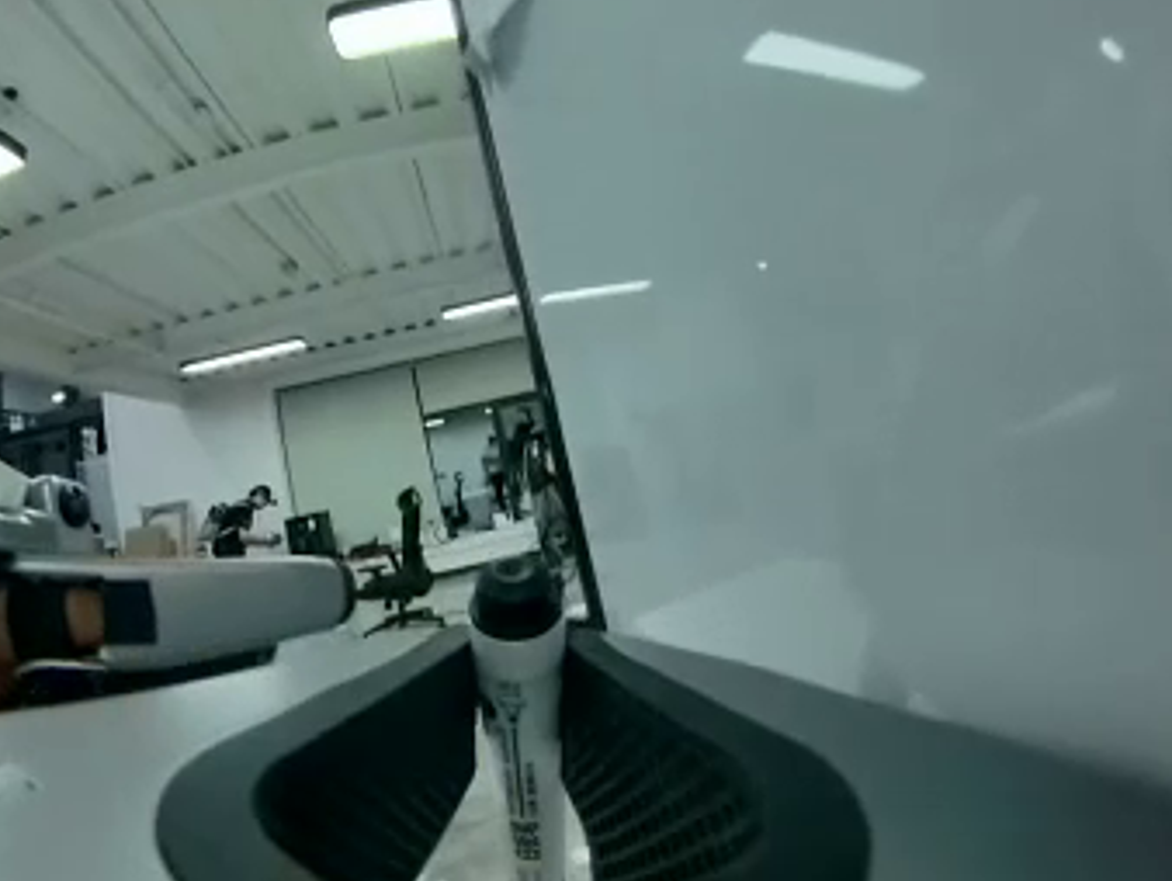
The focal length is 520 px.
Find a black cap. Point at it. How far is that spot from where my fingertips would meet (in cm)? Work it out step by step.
Where the fingertips would meet: pixel (508, 625), depth: about 10.7 cm
Black cap: pixel (514, 601), depth: about 9.2 cm
Ahead = object depth - fingertip depth = 9.2 - 10.7 = -1.5 cm
Right of the fingertips: about 0.2 cm
Down from the fingertips: about -1.2 cm
Distance = sqrt(ahead^2 + right^2 + down^2) = sqrt((-1.5)^2 + 0.2^2 + (-1.2)^2) = 1.9 cm
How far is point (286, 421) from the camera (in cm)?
387.2
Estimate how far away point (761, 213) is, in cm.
7.6
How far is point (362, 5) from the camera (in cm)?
131.2
